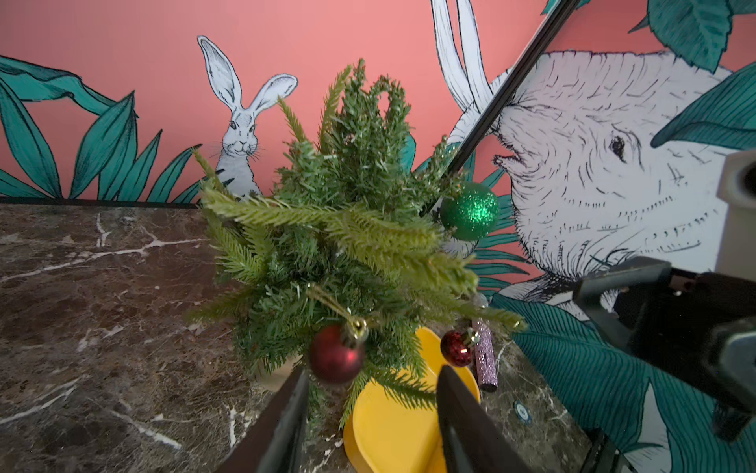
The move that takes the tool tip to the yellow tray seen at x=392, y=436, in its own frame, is 3.2 centimetres right, 35.8 centimetres down and 16.5 centimetres forward.
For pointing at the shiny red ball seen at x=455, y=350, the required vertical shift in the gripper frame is down.
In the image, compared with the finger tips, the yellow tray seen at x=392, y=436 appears lower.
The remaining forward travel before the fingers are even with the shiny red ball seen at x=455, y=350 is 8.9 centimetres.
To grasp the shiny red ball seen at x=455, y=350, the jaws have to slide right.
